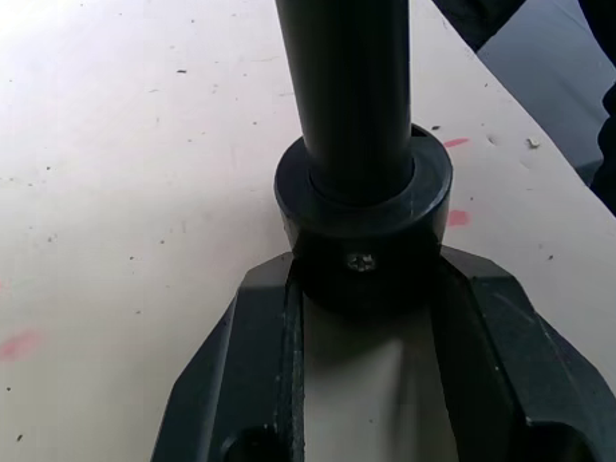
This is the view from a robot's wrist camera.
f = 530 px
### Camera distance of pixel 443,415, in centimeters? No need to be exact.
9

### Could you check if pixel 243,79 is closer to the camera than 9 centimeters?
no

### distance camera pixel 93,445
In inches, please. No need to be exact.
3

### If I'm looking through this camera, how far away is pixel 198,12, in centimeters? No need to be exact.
16

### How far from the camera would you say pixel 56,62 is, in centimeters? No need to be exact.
15

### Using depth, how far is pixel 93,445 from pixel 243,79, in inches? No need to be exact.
4

